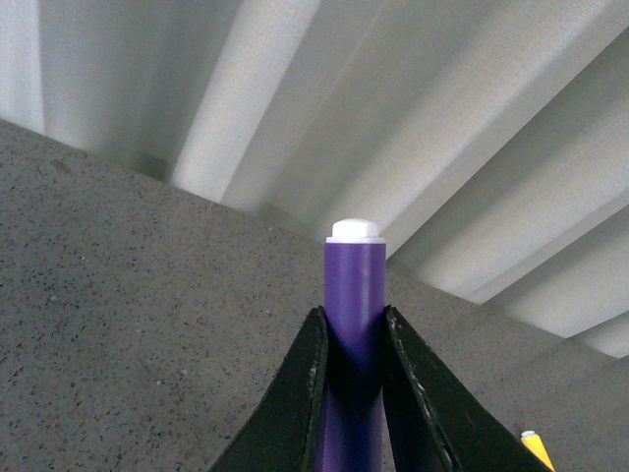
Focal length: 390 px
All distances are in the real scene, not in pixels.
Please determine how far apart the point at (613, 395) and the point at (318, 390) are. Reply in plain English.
Between the point at (613, 395) and the point at (318, 390), the distance is 63.9 cm.

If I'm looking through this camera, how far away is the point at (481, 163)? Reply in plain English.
Along the camera's viewing axis, the point at (481, 163) is 34.9 cm out.

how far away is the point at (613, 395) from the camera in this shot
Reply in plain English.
The point at (613, 395) is at a depth of 52.8 cm.

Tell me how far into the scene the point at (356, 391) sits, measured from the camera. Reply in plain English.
The distance from the camera to the point at (356, 391) comes out to 8.9 cm.

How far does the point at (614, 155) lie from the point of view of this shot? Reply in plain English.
In camera coordinates, the point at (614, 155) has a depth of 34.1 cm.

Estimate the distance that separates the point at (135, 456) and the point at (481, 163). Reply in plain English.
The direct distance between the point at (135, 456) and the point at (481, 163) works out to 33.6 cm.

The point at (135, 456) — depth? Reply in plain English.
The z-distance from the camera to the point at (135, 456) is 20.3 cm.

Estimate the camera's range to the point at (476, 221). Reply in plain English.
The point at (476, 221) is at a depth of 43.6 cm.

